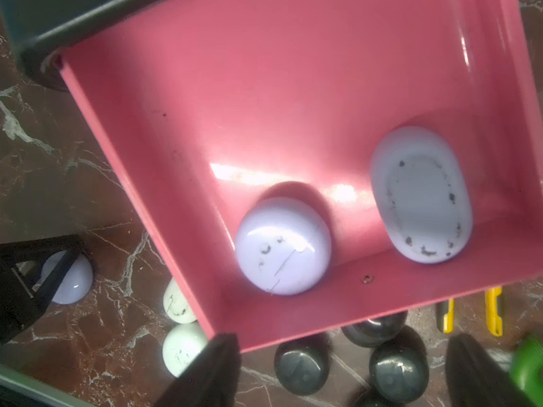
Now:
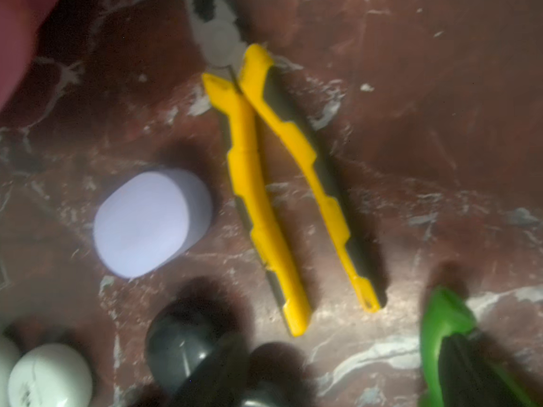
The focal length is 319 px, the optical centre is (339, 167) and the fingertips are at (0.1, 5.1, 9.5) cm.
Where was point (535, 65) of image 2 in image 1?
out of view
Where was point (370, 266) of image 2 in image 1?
[503, 312]
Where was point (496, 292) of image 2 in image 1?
out of view
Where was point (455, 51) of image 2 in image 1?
out of view
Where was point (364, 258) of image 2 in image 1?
[500, 306]
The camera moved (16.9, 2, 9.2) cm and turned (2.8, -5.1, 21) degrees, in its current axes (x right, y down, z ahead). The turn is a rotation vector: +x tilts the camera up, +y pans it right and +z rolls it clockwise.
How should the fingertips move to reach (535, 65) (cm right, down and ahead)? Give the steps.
Match in image 1: out of view, so can't triangulate
Depth ≈ 13.2 cm
Right of the camera ≈ 8.1 cm
Down from the camera ≈ -3.9 cm
Offset = (right, down, depth) - fingertips = (8.1, -3.9, 13.2) - (0.1, 5.1, 9.5) = (8.0, -9.0, 3.7) cm
Between the fingers? no
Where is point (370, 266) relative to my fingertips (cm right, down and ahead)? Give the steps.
Match in image 1: (503, 312)
Lens distortion: small
With the camera's turn undone = (503, 312) rotated by (-2.8, 5.1, -21) degrees = (592, 260)
Parallax in x = 592 - 370 = 222 px
Pixels from centre = 592 - 339 = 253 px
Depth = (focal length × move right - pixels from centre × move ahead) / parallax = (319 × 16.9 - 253 × 9.2) / 222 = (5391.1 - 2327.6) / 222 = 3063.5 / 222 = 13.8 cm
Right of the camera ≈ 1.3 cm
Down from the camera ≈ 4.0 cm
Offset = (right, down, depth) - fingertips = (1.3, 4.0, 13.8) - (0.1, 5.1, 9.5) = (1.2, -1.1, 4.3) cm
Between the fingers? no
